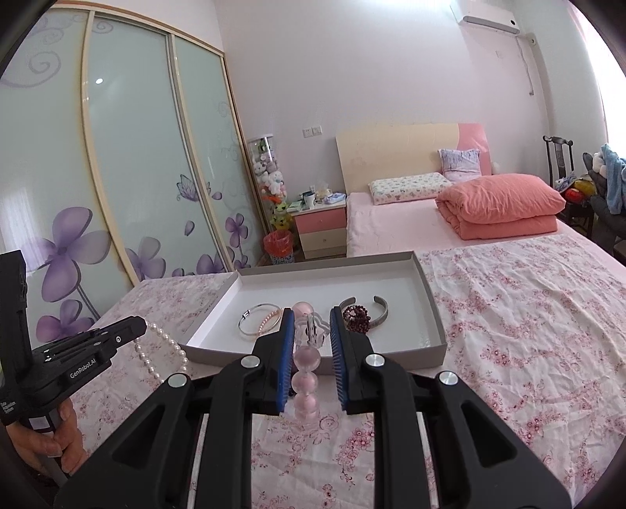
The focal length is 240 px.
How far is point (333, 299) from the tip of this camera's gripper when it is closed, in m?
0.231

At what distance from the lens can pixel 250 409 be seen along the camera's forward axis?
0.062m

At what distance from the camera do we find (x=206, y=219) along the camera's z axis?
1.566 meters

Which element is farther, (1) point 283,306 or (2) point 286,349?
(1) point 283,306

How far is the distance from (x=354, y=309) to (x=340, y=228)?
1.744 meters

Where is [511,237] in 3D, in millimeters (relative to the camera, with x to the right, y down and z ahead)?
(983, -85, 891)

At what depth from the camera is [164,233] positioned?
46.13 inches

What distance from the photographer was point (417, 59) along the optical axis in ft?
5.028

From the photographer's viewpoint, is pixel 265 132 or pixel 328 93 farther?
pixel 265 132

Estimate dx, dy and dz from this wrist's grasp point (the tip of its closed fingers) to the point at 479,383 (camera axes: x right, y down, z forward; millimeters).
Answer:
(160, 88, 37)

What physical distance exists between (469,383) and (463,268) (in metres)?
0.223

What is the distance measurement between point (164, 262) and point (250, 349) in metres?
1.129

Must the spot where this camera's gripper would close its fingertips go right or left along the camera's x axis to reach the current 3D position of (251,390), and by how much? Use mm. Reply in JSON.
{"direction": "left", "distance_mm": 20}

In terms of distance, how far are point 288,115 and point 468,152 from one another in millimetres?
1691

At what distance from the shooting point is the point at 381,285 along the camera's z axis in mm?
359

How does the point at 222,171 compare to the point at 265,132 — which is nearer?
the point at 222,171

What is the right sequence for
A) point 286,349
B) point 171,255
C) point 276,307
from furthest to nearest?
point 171,255, point 276,307, point 286,349

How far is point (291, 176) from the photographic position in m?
2.236

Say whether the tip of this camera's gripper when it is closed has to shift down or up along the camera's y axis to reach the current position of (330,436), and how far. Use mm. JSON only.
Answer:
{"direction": "down", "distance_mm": 125}

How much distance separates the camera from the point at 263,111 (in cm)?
199.1

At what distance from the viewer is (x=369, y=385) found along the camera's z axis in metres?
0.069

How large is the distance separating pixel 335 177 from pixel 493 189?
1.486 m

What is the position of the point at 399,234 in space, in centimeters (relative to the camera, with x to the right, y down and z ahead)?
(46.4, -10.6, 123.0)

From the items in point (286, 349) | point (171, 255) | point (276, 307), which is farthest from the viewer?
point (171, 255)

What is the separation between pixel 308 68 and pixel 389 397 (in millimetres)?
2443

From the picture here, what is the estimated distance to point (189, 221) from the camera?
1.394m

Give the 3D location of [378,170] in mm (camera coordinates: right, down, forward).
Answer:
(595, -742, 2010)
